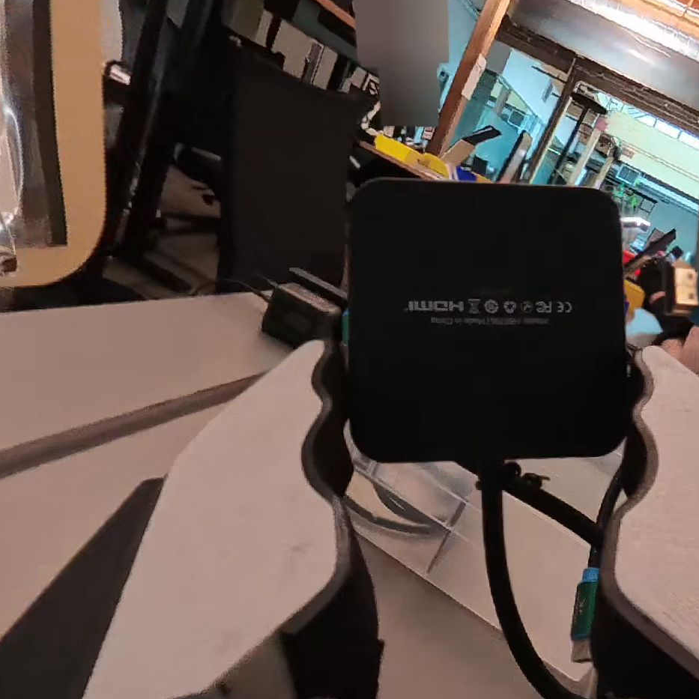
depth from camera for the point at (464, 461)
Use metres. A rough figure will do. That's 0.12 m.
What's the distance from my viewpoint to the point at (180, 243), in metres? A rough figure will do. Maybe 3.23 m.
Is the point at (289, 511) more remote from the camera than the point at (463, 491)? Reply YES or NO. NO
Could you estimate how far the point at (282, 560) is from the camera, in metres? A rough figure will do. About 0.08 m.
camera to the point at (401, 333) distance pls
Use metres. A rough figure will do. Maybe 0.13 m.
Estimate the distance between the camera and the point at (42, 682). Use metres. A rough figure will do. It's 0.07 m away.
